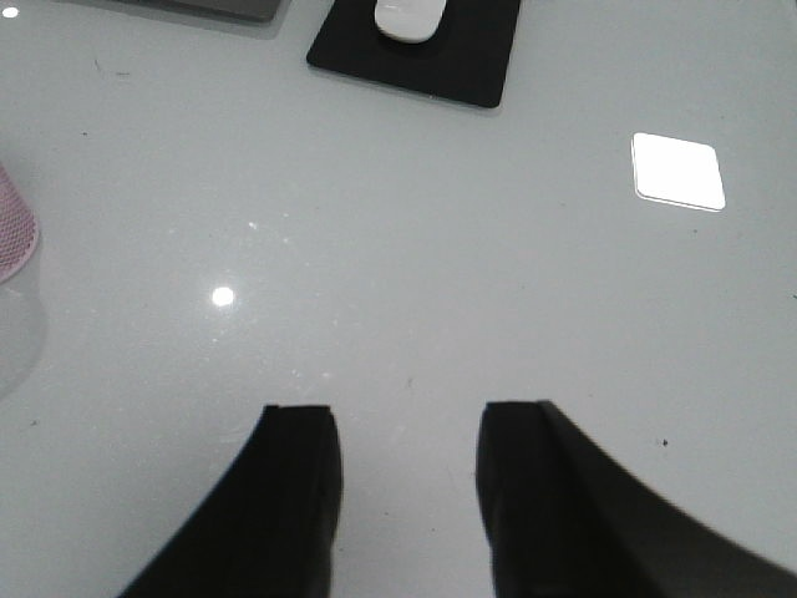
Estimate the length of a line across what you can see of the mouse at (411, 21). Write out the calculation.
True size ≈ 5.4 cm
Edges: (375, 21), (438, 21)
Size in pixels = 438 − 375 = 63 px
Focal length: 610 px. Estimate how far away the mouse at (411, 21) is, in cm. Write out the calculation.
Depth = focal length × true size ÷ size in pixels = 610 × 5.4 ÷ 63 = 52.3 cm
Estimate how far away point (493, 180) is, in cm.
45.7
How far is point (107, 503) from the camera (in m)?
0.305
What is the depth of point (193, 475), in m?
0.317
